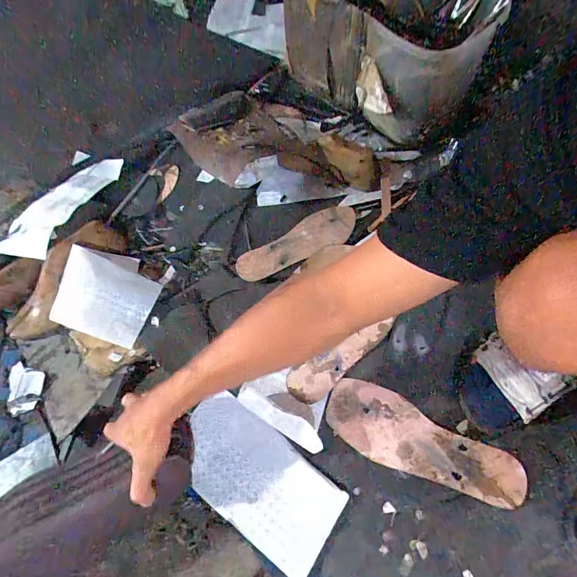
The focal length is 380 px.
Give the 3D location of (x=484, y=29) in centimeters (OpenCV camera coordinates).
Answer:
(29.7, -39.4, 57.5)

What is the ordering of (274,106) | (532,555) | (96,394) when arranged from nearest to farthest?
(532,555) < (96,394) < (274,106)

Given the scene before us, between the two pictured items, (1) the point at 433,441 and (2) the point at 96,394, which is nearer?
(1) the point at 433,441

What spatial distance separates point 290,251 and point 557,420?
45.4 cm

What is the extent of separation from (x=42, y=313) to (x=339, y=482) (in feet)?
1.760

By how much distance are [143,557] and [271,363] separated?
327 mm

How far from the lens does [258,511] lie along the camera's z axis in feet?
1.600

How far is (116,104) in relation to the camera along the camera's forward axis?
679 millimetres

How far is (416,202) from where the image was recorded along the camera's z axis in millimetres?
695

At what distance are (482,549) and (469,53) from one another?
71.2 centimetres

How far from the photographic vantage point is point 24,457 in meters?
0.552

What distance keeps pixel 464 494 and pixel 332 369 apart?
0.225 metres

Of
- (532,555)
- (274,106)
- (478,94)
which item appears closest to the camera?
(532,555)

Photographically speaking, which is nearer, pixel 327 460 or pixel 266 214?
pixel 327 460

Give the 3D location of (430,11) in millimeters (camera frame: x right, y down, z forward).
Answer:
(239, -466, 638)

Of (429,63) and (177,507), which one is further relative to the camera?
(429,63)

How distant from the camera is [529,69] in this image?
2.168 feet

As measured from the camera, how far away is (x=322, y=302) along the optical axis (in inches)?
14.51

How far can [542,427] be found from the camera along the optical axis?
497mm

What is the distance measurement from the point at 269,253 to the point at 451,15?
1.660ft

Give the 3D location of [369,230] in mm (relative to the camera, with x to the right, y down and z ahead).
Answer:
(145, -104, 681)

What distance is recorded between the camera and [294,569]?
462mm

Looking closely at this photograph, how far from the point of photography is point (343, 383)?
556 mm
